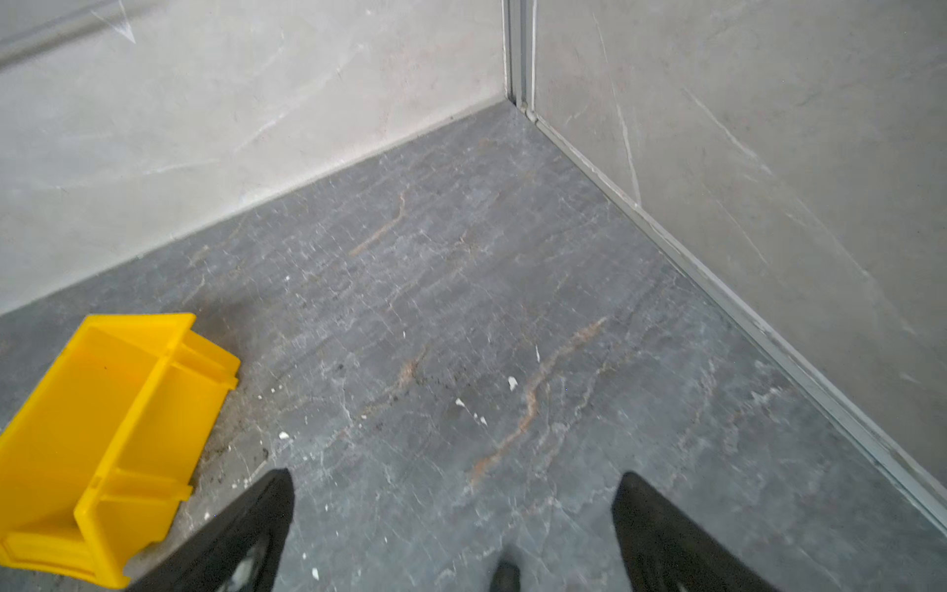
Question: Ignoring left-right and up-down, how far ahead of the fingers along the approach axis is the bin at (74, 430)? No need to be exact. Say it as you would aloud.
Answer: Six inches.

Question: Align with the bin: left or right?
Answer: Left.

